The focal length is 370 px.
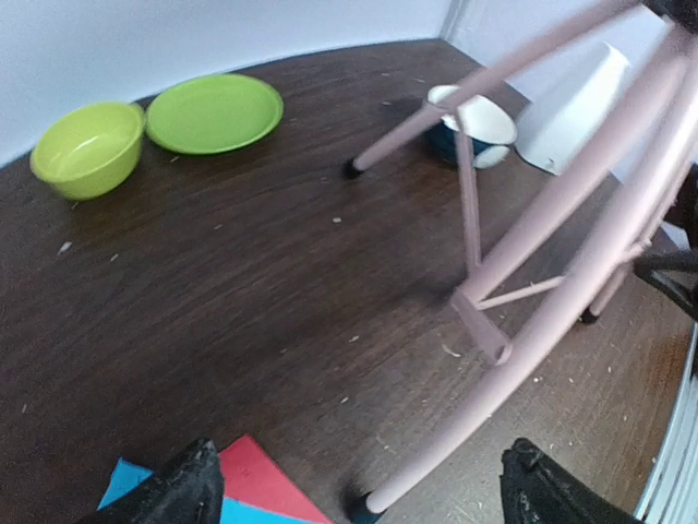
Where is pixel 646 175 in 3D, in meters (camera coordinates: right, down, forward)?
(0.098, -0.033, 0.095)

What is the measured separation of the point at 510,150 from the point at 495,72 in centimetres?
32.0

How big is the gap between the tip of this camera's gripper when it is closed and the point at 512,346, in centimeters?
7.4

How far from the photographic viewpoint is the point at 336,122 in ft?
1.345

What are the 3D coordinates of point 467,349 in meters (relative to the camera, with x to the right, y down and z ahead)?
(0.091, 0.063, 0.292)

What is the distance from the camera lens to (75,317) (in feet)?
0.745

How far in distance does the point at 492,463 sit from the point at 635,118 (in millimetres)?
248

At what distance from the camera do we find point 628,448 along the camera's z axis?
27.2 centimetres

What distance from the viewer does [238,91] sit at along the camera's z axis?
389mm

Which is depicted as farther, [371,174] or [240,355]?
[371,174]

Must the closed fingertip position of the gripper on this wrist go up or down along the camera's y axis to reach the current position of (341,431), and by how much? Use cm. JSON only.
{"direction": "down", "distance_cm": 5.6}

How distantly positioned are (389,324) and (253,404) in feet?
0.399

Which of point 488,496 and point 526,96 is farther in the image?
point 526,96

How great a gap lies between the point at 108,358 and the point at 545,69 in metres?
0.824

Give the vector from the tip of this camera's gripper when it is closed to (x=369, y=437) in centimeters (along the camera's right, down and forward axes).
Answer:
(0.6, 6.1, 14.6)

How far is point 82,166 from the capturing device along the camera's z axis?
11.18 inches

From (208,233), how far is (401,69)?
42.4 centimetres

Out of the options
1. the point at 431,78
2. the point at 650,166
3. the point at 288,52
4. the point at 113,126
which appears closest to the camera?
the point at 650,166

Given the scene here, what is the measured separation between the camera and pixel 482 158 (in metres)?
0.372

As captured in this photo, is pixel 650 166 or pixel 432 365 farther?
pixel 432 365

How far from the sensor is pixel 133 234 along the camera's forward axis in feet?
0.906

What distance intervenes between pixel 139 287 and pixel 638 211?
12.24 inches

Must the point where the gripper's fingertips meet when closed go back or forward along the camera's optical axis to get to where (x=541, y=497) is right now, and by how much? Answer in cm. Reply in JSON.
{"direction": "back", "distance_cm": 2.2}

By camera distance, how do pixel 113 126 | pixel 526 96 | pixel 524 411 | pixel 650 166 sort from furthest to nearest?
pixel 526 96 → pixel 113 126 → pixel 524 411 → pixel 650 166

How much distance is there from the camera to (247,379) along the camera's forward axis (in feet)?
0.792

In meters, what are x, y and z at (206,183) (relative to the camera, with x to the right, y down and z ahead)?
(-0.144, -0.085, 0.321)

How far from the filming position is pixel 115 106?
0.287m
